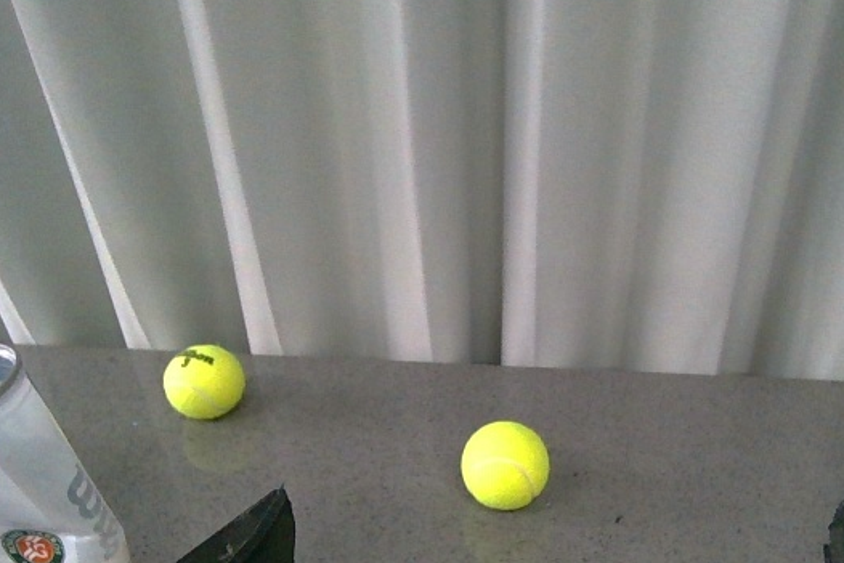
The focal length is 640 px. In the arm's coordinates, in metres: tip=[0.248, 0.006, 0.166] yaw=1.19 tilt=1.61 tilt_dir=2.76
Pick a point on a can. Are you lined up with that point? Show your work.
Can: at (40, 523)
Spot straight below the gripper: below the picture
Error right in the picture ≈ -0.207 m
Error up in the picture ≈ 0.128 m
Picture right, in the arm's axes = (cos(yaw), sin(yaw)) = (cos(1.19), sin(1.19)) = (0.372, 0.928)
Picture up, in the arm's axes = (-sin(yaw), cos(yaw)) = (-0.928, 0.372)
Move = error right * picture right + error up * picture up = -0.207 * (0.372, 0.928) + 0.128 * (-0.928, 0.372) = (-0.196, -0.144) m
Target = tip + move = (0.248, 0.006) + (-0.196, -0.144) = (0.052, -0.138) m
Distance to move = sqrt((-0.196)^2 + (-0.144)^2) = 0.243 m
Lined up (within 0.02 m)? 0.243 >= 0.02, so no
